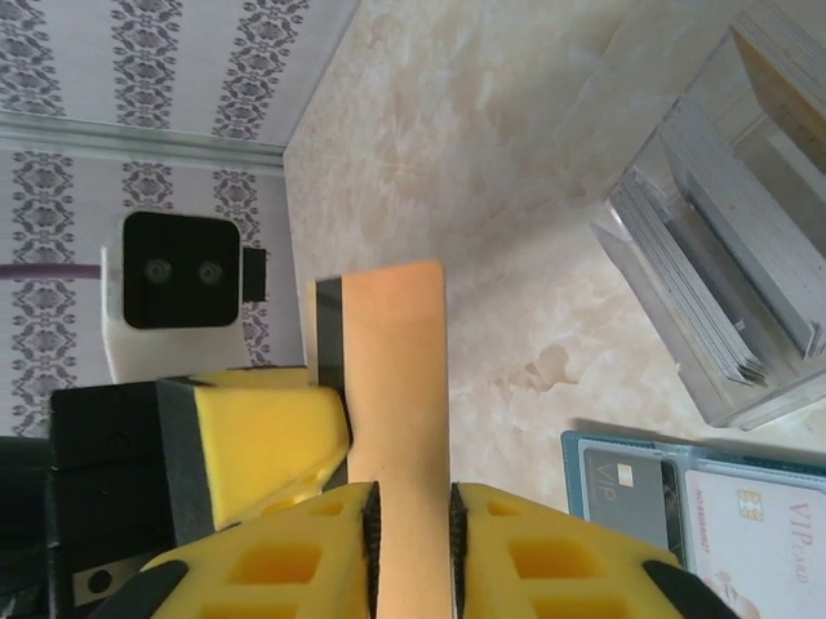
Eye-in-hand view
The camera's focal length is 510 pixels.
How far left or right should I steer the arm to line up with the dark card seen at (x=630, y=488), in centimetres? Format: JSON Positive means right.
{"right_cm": 11.2}
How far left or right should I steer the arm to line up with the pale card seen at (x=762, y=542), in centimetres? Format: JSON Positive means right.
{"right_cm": 14.1}
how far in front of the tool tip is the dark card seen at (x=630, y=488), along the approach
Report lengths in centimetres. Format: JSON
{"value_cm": 12.7}
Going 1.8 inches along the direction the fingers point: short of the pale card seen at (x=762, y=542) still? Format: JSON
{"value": true}
